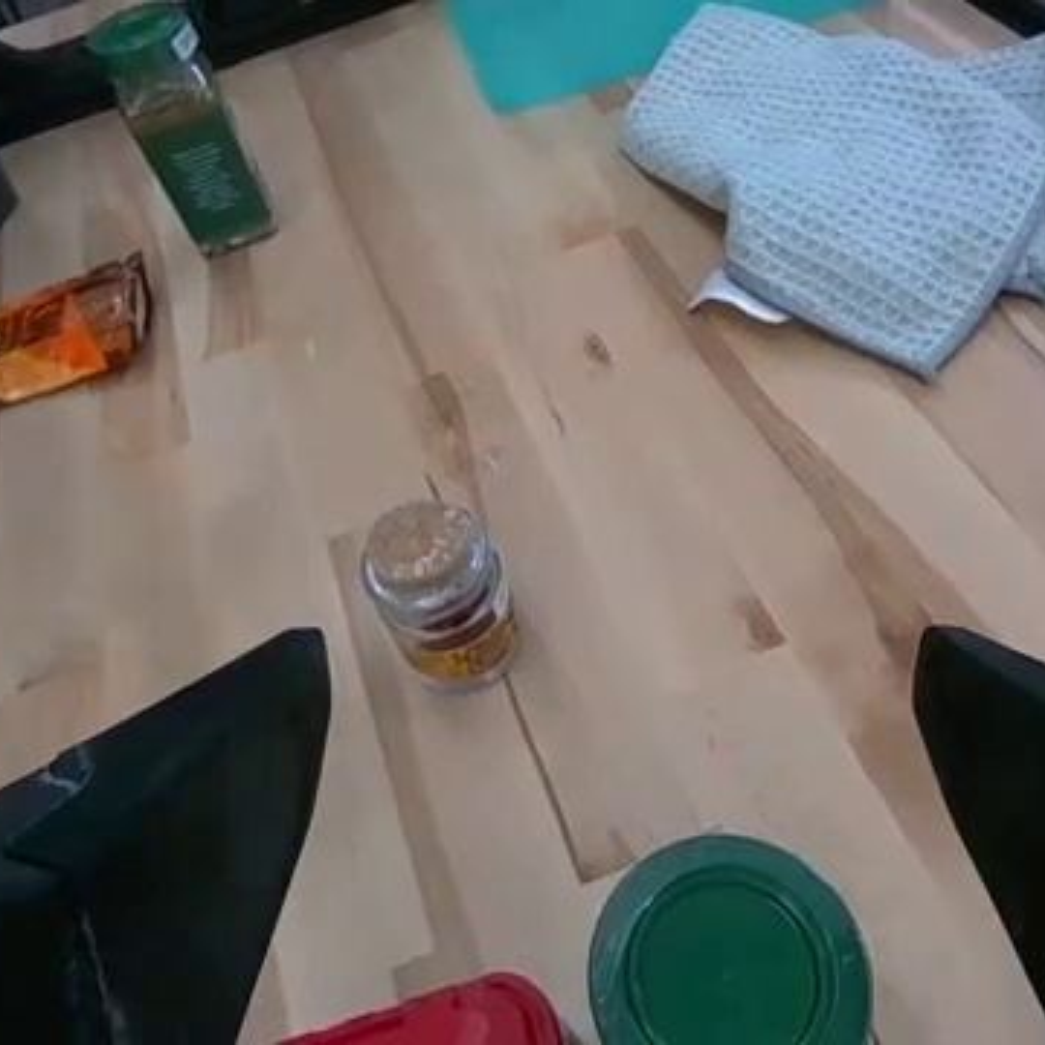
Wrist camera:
Input: Which direction, left or right, should a viewer glance to move from the green cap at <730, 962> over to the green-capped jar at <216, 175> in this picture?
a. right
b. left
Output: b
Input: If both were identical tools, which would look larger to this wrist camera, the tiny grey-lidded jar at <433, 582> or the green cap at <730, 962>?
a. the green cap
b. the tiny grey-lidded jar
Output: a
Input: Pushing the green-capped jar at <216, 175> from its right side in the image, would it travel toward the middle or the edge of the photo?
a. the middle
b. the edge
Output: b
Input: Rejecting the object shown higher in the frame, which of the green-capped jar at <216, 175> or the tiny grey-lidded jar at <433, 582> would be chosen?
a. the tiny grey-lidded jar
b. the green-capped jar
Output: a
Input: Taking horizontal pixel position as a number rising toward the right, does the green cap at <730, 962> score higher than the tiny grey-lidded jar at <433, 582>?
a. no
b. yes
Output: b
Input: A laser rangefinder at the camera fires one pulse that strikes both the tiny grey-lidded jar at <433, 582> and the green-capped jar at <216, 175>. Does the reflection off the tiny grey-lidded jar at <433, 582> come back earlier?
a. yes
b. no
Output: a
